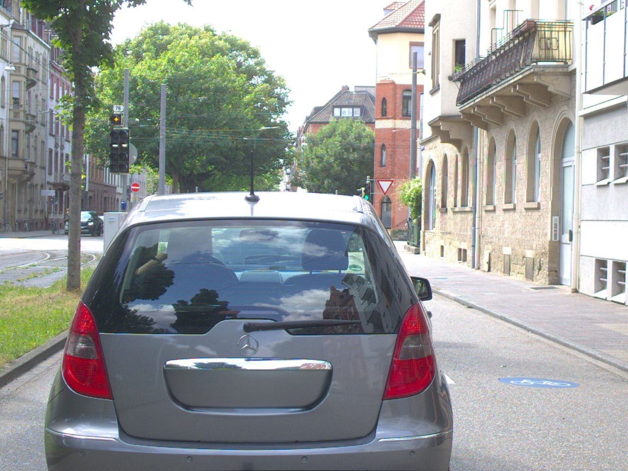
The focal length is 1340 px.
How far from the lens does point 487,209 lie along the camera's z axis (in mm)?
39556

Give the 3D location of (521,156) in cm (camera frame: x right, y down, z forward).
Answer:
(542, -205, 3521)

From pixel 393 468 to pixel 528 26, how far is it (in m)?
29.3

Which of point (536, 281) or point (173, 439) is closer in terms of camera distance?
point (173, 439)

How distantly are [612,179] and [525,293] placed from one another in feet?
10.9

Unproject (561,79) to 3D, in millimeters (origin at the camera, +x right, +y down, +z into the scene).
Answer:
(5071, -3169, 27569)

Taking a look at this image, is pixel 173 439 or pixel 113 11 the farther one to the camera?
pixel 113 11

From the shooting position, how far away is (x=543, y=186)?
32.3 metres

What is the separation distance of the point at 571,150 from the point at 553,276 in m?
2.87

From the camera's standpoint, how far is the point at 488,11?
40429 millimetres

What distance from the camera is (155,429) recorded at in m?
5.47

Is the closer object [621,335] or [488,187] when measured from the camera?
[621,335]

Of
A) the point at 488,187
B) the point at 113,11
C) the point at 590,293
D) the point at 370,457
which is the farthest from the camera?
the point at 488,187

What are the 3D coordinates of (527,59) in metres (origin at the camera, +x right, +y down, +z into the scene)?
(4.68, -3.83, 29.50)

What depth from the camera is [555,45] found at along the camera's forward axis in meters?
27.5

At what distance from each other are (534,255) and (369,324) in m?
27.4

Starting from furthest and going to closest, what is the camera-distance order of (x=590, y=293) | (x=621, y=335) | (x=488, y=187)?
1. (x=488, y=187)
2. (x=590, y=293)
3. (x=621, y=335)

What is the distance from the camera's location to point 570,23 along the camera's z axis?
95.1 ft

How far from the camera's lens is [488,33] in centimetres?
4053

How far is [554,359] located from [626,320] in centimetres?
598

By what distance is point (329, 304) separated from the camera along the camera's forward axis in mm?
5600

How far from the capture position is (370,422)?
215 inches

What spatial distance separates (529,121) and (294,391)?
28660 mm
